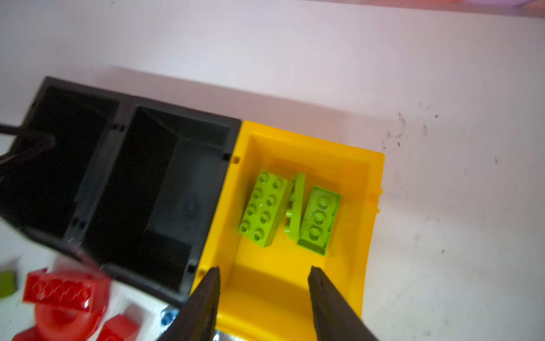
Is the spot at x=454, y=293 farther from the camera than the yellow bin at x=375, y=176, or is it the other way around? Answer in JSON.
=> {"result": "spot at x=454, y=293"}
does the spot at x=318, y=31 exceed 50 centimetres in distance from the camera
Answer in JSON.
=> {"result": false}
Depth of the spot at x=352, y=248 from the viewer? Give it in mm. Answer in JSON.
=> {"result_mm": 150}
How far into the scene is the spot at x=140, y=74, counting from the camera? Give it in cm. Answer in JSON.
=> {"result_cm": 29.6}
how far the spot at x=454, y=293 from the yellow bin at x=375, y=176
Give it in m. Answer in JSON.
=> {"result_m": 0.150}
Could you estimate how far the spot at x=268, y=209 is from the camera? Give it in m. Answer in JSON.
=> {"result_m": 0.188}
